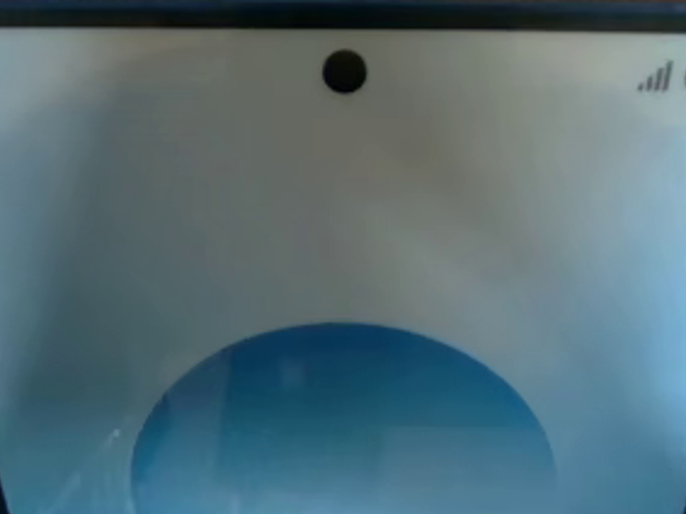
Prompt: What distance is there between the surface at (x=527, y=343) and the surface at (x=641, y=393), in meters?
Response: about 0.012 m

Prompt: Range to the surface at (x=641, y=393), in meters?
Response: about 0.071 m

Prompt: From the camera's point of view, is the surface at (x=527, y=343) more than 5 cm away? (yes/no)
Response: yes

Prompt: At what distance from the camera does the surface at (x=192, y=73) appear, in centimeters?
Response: about 6.0 cm

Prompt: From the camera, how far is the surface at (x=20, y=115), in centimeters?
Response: about 6.2 cm

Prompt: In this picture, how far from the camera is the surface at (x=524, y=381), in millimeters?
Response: about 71 mm

